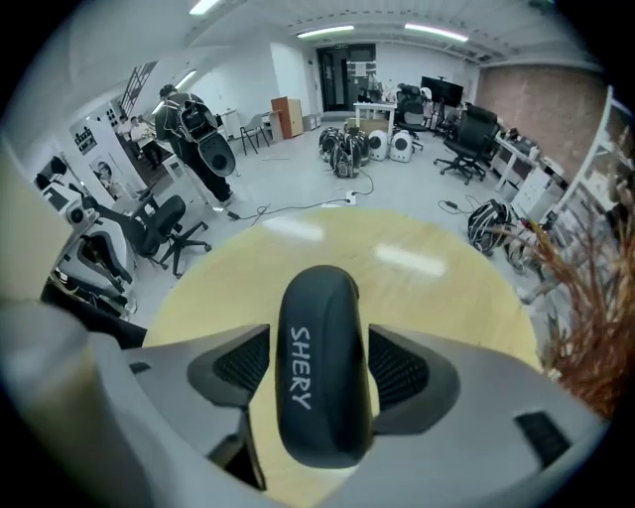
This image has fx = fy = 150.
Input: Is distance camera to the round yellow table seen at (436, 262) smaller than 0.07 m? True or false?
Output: False.
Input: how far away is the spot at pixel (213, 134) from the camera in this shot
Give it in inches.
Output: 41.5 in.
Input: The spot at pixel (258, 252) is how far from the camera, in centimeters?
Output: 20.9 cm.
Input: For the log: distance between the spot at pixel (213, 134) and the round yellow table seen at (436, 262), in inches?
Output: 72.6 in.
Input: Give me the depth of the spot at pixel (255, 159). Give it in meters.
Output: 2.477 m.
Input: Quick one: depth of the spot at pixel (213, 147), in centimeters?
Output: 108.5 cm.
